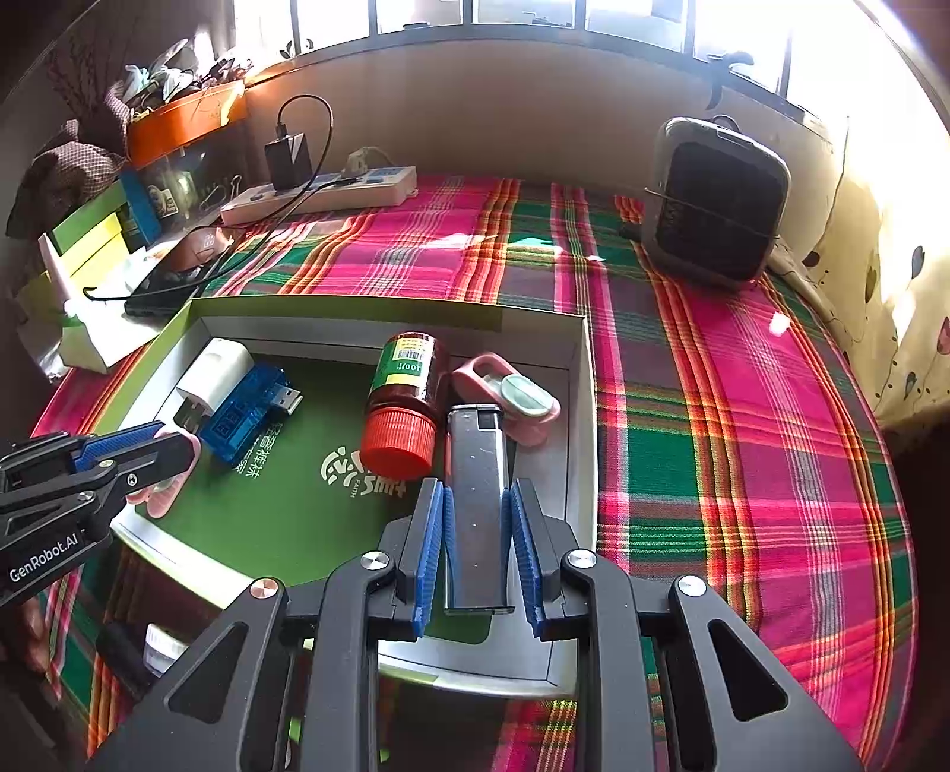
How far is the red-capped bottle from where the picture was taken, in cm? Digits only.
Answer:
13.3
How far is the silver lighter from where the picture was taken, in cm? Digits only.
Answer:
11.5
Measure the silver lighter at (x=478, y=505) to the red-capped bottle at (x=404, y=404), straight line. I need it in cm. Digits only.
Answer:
4.6
